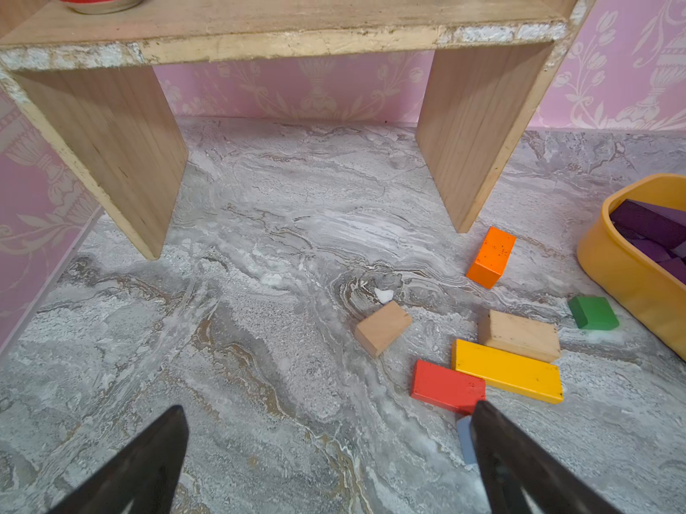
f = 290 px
Does the green cube located at x=592, y=311 sit sideways between the red block located at x=443, y=388 and the image's right edge?
yes
Taking x to grow rightward, would the offset dx = x_centre - x_object for the purple brick located at x=632, y=215 be positive or negative?
negative
If the red block located at x=443, y=388 and the purple brick located at x=632, y=215 traded places in a tray, with the red block located at x=443, y=388 moving to where the purple brick located at x=632, y=215 is, which way in the image would the red block located at x=443, y=388 move, right or left?
right
With y growing downward, would a filter keeping objects whose y is greater than the y of the yellow bar located at x=529, y=377 keep the purple brick located at x=632, y=215?
no
A puck slides from the green cube located at x=592, y=311 horizontally toward the right border of the image. Will it go over the image's central vertical line?
no
To get the yellow bar located at x=529, y=377 out of the picture by the shortest sideways route, do I slide it left or right?
right
